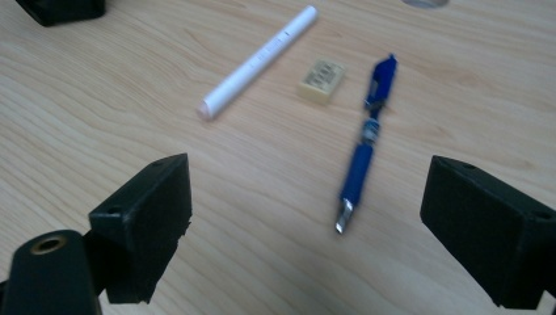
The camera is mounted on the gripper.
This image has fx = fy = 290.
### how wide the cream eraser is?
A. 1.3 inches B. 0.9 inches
B

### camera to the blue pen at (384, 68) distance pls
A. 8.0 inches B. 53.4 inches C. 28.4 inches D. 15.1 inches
A

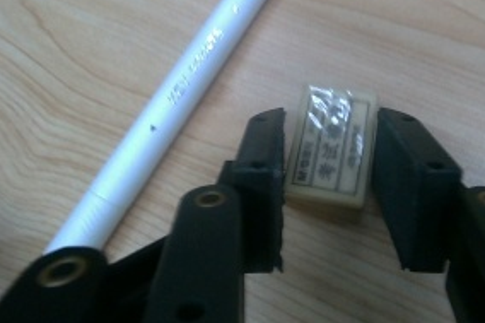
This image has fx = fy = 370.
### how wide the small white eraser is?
0.8 inches

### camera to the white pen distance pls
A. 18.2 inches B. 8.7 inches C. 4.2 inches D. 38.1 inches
C

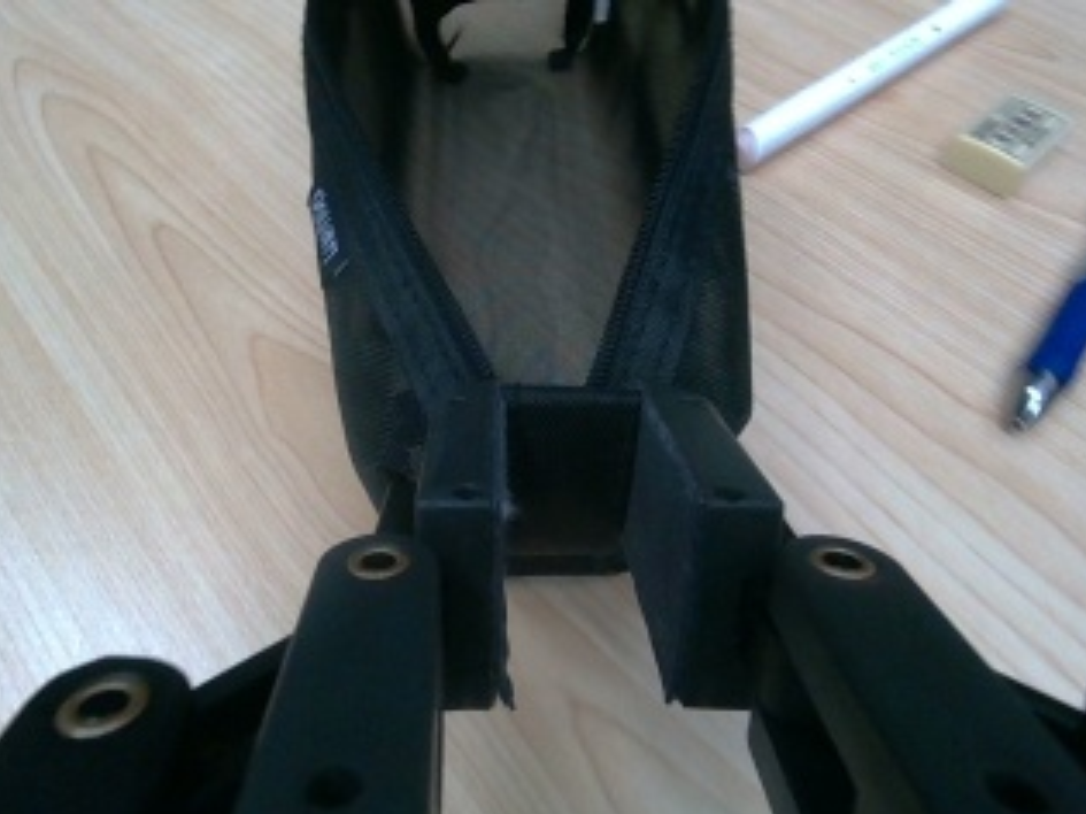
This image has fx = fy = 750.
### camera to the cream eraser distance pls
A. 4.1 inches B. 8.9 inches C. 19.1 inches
B

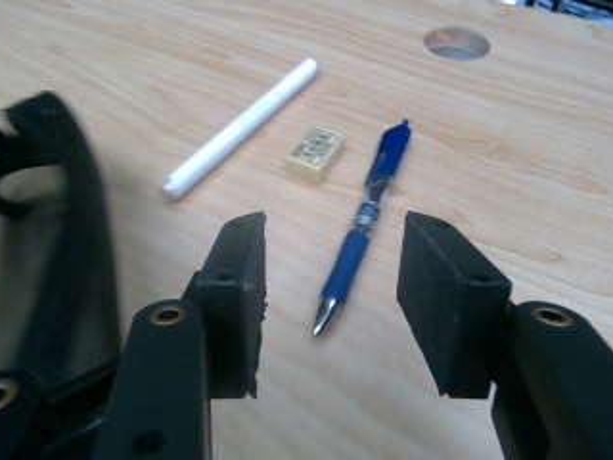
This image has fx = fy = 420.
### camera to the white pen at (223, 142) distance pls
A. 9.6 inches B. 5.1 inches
A

